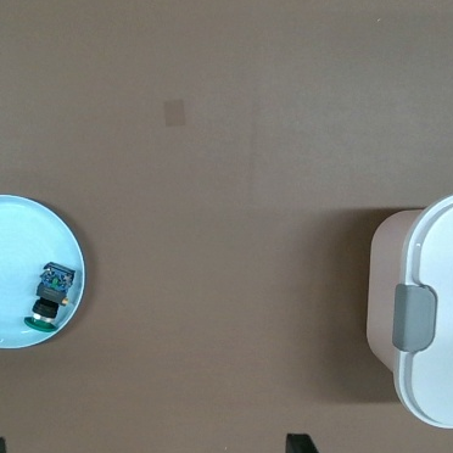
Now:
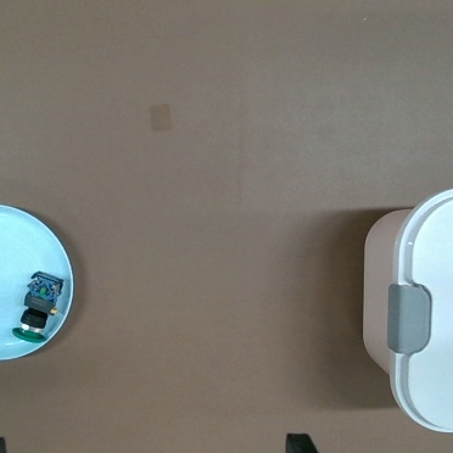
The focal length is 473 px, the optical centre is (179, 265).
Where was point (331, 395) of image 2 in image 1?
[334, 389]
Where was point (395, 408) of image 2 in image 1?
[396, 403]
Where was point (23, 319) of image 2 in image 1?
[35, 309]
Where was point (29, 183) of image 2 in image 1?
[43, 174]
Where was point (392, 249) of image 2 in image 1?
[400, 249]
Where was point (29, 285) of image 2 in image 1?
[42, 275]
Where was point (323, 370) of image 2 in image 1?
[326, 365]
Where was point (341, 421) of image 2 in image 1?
[342, 415]
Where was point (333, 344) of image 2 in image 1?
[336, 339]
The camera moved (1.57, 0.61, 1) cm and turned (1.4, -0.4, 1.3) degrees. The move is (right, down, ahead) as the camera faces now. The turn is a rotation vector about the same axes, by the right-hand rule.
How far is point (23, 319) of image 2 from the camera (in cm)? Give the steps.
In image 1: (35, 309)
Lens distortion: small
Without the rotation = (35, 309) rotated by (-1.4, 0.4, -1.3) degrees = (39, 324)
Disparity in x = 39 - 23 = 16 px
Pixels from centre = 39 - 179 = -140 px
Depth = (focal length * move right - pixels from centre * move ahead) / disparity = (473 * 1.57 - (-140) * 1) / 16 = (742.61 - (-140)) / 16 = 882.61 / 16 = 55.2 cm
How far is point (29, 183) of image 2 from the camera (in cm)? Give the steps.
In image 1: (43, 174)
Lens distortion: small
Without the rotation = (43, 174) rotated by (-1.4, 0.4, -1.3) degrees = (45, 189)
Disparity in x = 45 - 29 = 16 px
Pixels from centre = 45 - 179 = -134 px
Depth = (focal length * move right - pixels from centre * move ahead) / disparity = (473 * 1.57 - (-134) * 1) / 16 = (742.61 - (-134)) / 16 = 876.61 / 16 = 54.8 cm
